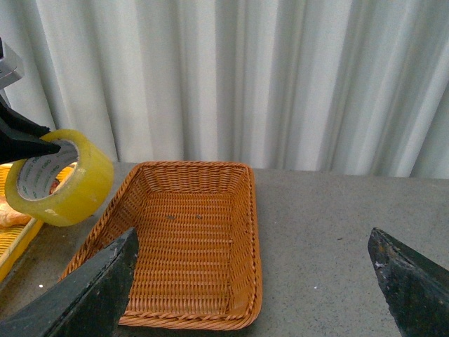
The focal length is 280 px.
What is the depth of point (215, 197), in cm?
57.3
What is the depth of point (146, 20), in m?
0.545
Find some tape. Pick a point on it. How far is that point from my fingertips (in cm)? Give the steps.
Where the fingertips would meet: pixel (246, 234), depth ≈ 10.0 cm
Tape: pixel (86, 189), depth ≈ 31.5 cm
Ahead = object depth - fingertip depth = 31.5 - 10.0 = 21.5 cm
Right of the fingertips ≈ -16.4 cm
Down from the fingertips ≈ -0.3 cm
Total distance = √(ahead² + right² + down²) = √(21.5² + (-16.4)² + (-0.3)²) = 27.0 cm
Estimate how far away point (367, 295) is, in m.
0.394
